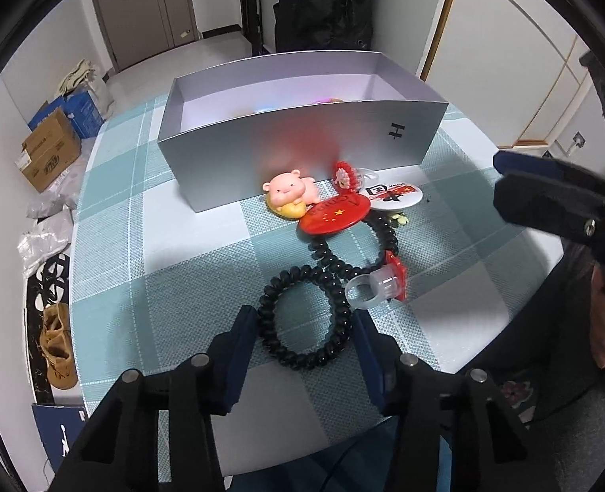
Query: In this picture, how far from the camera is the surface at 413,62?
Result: 328 millimeters
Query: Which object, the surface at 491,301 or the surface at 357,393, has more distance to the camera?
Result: the surface at 491,301
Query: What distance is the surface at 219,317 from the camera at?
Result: 121 millimeters
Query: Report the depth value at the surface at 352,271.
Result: 127 millimeters
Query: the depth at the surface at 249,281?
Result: 131 millimeters
